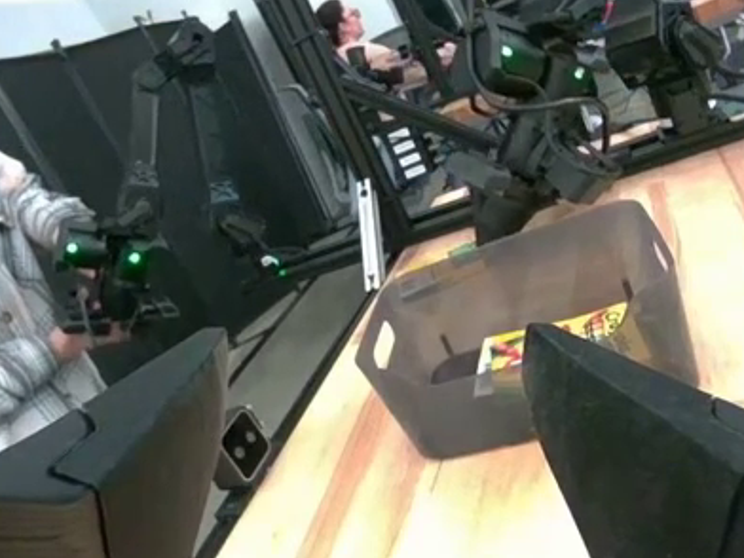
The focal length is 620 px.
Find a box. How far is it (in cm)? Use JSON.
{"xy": [579, 274], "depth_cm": 43.7}
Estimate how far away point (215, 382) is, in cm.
9.1
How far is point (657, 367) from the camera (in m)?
0.336
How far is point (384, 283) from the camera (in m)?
0.708
